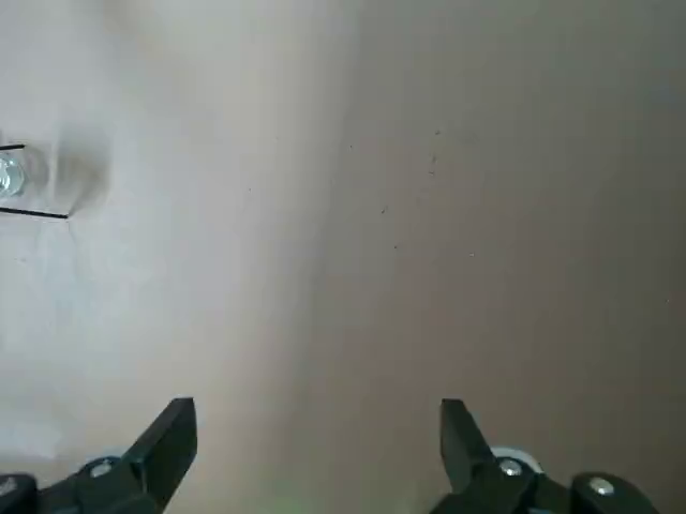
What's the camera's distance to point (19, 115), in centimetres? 57.2 cm
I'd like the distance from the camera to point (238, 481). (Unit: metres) 0.654 m
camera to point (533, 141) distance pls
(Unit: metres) 0.580 m
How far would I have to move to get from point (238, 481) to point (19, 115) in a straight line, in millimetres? 627 mm
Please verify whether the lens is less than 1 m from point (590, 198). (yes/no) Yes
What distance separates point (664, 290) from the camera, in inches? 24.1 in
